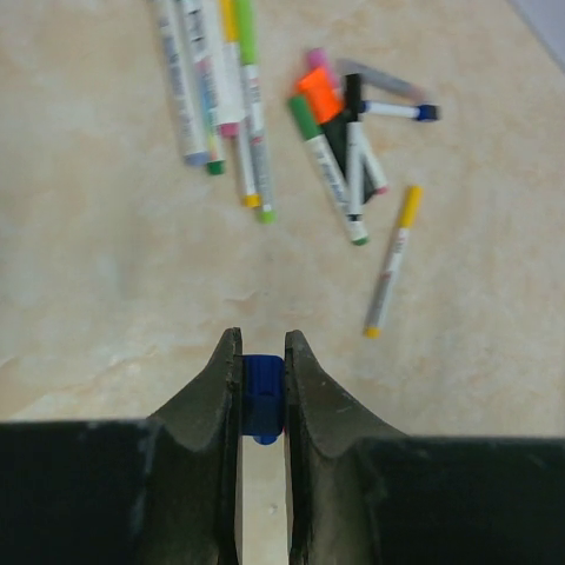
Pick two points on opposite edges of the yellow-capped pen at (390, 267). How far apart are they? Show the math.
True size ≈ 14.0 cm
Edges: (370, 336), (415, 186)
Size in the image = √((415 - 370)² + (336 - 186)²) = 157 px
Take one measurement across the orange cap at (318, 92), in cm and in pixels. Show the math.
True size ≈ 3.4 cm
Edges: (308, 74), (333, 117)
Size in the image = √((333 - 308)² + (117 - 74)²) = 50 px
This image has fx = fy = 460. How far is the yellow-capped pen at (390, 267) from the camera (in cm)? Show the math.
Distance = focal length · true size / size in the image = 460 · 14.0 / 157 = 41.0 cm
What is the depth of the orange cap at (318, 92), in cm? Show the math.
Distance = focal length · true size / size in the image = 460 · 3.4 / 50 = 31.3 cm
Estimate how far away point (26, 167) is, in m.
0.220
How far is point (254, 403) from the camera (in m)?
0.123
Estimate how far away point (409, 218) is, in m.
0.400
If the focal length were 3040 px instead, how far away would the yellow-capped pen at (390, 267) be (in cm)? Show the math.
Distance = focal length · true size / size in the image = 3040 · 14.0 / 157 = 271.1 cm
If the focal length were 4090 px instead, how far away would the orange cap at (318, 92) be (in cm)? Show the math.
Distance = focal length · true size / size in the image = 4090 · 3.4 / 50 = 278.1 cm
